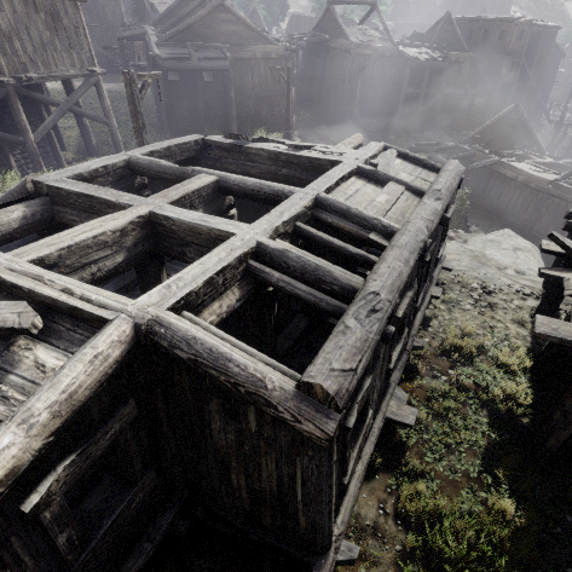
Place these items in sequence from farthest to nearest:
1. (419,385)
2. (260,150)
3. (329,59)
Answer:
1. (329,59)
2. (260,150)
3. (419,385)

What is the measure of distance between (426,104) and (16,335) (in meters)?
43.2

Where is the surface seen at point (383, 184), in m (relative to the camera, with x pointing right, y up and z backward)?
(2.28, 2.33, -8.95)

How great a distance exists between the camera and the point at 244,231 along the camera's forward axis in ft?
20.2

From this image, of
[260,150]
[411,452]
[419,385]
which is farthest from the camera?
[260,150]

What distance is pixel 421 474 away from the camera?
650 centimetres

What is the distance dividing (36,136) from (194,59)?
12.3 metres

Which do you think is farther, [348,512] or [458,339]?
[458,339]

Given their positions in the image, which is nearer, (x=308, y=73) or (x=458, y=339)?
(x=458, y=339)

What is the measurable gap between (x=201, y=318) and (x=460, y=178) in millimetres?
7799

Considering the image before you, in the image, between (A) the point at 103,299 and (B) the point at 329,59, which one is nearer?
(A) the point at 103,299

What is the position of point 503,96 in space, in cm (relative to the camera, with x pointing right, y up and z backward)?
(2643, 2287, -4652)

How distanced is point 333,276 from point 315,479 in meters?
2.71

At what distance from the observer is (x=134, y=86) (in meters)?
13.0

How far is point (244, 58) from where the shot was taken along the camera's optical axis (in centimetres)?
2900

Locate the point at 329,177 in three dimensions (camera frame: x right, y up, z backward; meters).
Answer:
(0.96, 2.31, -8.42)

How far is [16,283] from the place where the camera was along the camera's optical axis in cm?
475

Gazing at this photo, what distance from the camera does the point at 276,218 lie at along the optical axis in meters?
6.62

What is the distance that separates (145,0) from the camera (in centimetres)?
5039

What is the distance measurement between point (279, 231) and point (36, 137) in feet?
55.8

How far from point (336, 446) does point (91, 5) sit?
58529mm

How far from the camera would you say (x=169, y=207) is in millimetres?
6916

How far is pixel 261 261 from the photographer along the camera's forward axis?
5.96 meters
